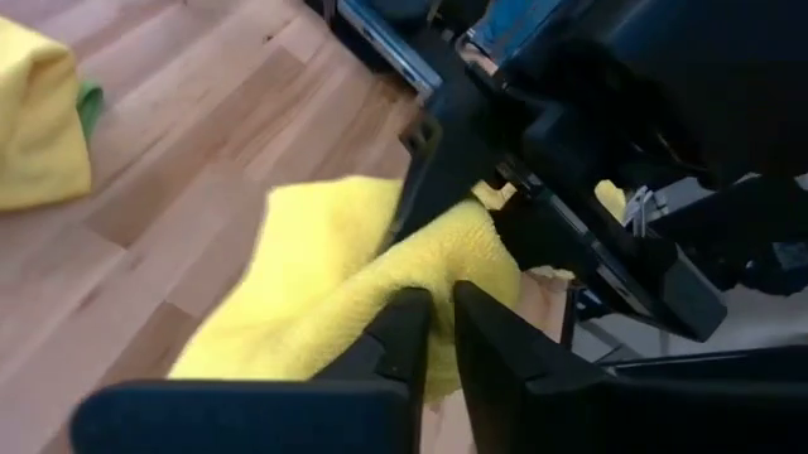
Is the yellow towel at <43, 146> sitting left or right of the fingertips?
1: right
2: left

2

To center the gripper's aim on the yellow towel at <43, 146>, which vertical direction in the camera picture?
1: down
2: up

2

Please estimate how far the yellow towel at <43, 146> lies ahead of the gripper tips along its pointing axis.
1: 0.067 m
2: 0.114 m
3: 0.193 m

3

